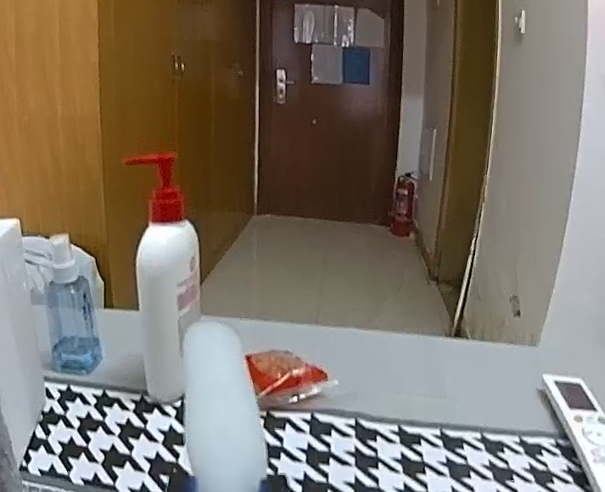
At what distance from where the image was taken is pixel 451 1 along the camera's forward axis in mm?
2624

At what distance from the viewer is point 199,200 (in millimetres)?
2486

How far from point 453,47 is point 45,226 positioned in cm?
221.9

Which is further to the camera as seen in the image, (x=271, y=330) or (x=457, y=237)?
(x=457, y=237)

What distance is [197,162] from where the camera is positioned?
2.41 metres

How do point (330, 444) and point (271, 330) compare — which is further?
point (271, 330)

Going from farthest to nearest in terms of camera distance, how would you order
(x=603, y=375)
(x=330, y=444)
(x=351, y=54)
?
(x=351, y=54)
(x=603, y=375)
(x=330, y=444)

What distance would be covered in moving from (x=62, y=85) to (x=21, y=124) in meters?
0.19

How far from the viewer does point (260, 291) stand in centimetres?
258.9

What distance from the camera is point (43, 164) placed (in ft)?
4.67

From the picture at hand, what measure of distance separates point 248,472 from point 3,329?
252 mm

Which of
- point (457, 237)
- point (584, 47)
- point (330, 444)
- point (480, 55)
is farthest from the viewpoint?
point (457, 237)

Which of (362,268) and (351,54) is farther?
(351,54)

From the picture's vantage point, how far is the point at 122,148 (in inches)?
60.74

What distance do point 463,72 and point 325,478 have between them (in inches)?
103.05

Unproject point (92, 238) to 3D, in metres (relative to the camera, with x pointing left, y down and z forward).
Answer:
(0.627, -0.037, 1.481)

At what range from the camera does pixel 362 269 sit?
2998 millimetres

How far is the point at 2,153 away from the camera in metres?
1.42

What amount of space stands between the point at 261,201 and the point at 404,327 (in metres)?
1.98

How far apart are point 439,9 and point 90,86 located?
7.979 feet

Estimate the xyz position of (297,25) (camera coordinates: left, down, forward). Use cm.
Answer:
(-1.0, -164.0, 360.3)

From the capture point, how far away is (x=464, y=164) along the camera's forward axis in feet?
8.84

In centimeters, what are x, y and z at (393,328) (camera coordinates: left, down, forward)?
(-40.8, 35.8, 228.4)
